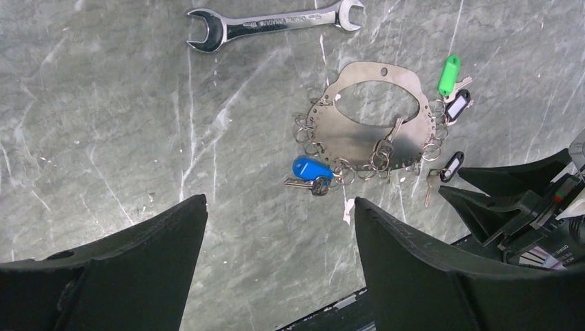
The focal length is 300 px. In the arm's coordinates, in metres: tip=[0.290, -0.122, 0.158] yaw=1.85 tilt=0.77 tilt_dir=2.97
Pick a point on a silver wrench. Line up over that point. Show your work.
Silver wrench: pixel (226, 29)
Where the gripper would land: (225, 154)
Offset right in the picture ≈ 0.004 m
Offset up in the picture ≈ 0.109 m
Picture right, in the arm's axes = (cos(yaw), sin(yaw)) = (cos(1.85), sin(1.85)) = (-0.276, 0.961)
Picture up, in the arm's axes = (-sin(yaw), cos(yaw)) = (-0.961, -0.276)
Move = offset right × picture right + offset up × picture up = 0.004 × (-0.276, 0.961) + 0.109 × (-0.961, -0.276) = (-0.106, -0.026) m
Target = tip + move = (0.290, -0.122) + (-0.106, -0.026) = (0.184, -0.148) m
Length of the move = √((-0.106)² + (-0.026)²) = 0.109 m
Lined up before moving (within 0.02 m)? 0.109 ≥ 0.02, so no
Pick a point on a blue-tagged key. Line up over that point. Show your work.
Blue-tagged key: pixel (310, 169)
Where the gripper would land: (225, 154)
Offset right in the picture ≈ 0.088 m
Offset up in the picture ≈ -0.021 m
Picture right, in the arm's axes = (cos(yaw), sin(yaw)) = (cos(1.85), sin(1.85)) = (-0.276, 0.961)
Picture up, in the arm's axes = (-sin(yaw), cos(yaw)) = (-0.961, -0.276)
Move = offset right × picture right + offset up × picture up = 0.088 × (-0.276, 0.961) + (-0.021) × (-0.961, -0.276) = (-0.004, 0.090) m
Target = tip + move = (0.290, -0.122) + (-0.004, 0.090) = (0.286, -0.032) m
Length of the move = √((-0.004)² + 0.090²) = 0.090 m
Lined up before moving (within 0.02 m)? 0.090 ≥ 0.02, so no
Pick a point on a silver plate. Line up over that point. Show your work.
Silver plate: pixel (348, 137)
Where the gripper would land: (225, 154)
Offset right in the picture ≈ 0.134 m
Offset up in the picture ≈ 0.011 m
Picture right, in the arm's axes = (cos(yaw), sin(yaw)) = (cos(1.85), sin(1.85)) = (-0.276, 0.961)
Picture up, in the arm's axes = (-sin(yaw), cos(yaw)) = (-0.961, -0.276)
Move = offset right × picture right + offset up × picture up = 0.134 × (-0.276, 0.961) + 0.011 × (-0.961, -0.276) = (-0.048, 0.126) m
Target = tip + move = (0.290, -0.122) + (-0.048, 0.126) = (0.242, 0.004) m
Length of the move = √((-0.048)² + 0.126²) = 0.135 m
Lined up before moving (within 0.02 m)? 0.135 ≥ 0.02, so no
